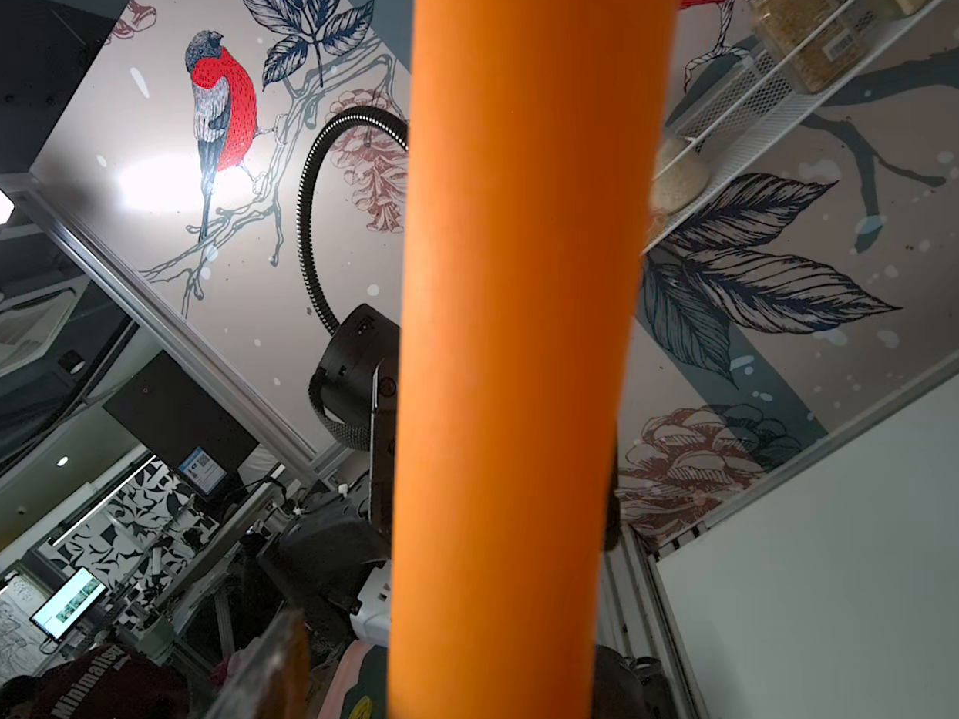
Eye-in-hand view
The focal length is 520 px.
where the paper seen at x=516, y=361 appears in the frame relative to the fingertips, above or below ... above
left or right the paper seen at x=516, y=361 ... right
